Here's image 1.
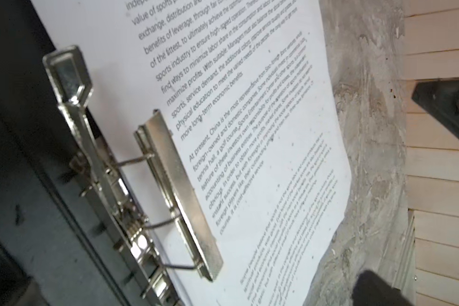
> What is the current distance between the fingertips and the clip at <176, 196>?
about 27 millimeters
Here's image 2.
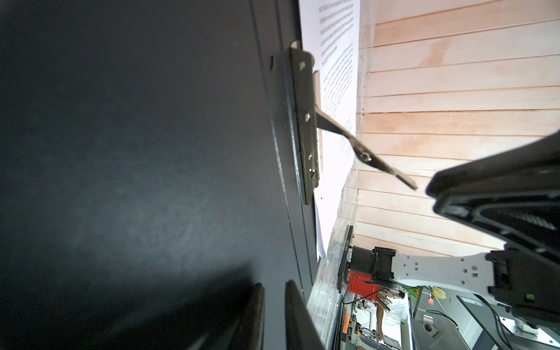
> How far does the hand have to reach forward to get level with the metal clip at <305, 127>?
about 43 millimeters
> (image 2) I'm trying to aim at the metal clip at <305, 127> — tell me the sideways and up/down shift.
right by 18 millimeters and up by 64 millimeters
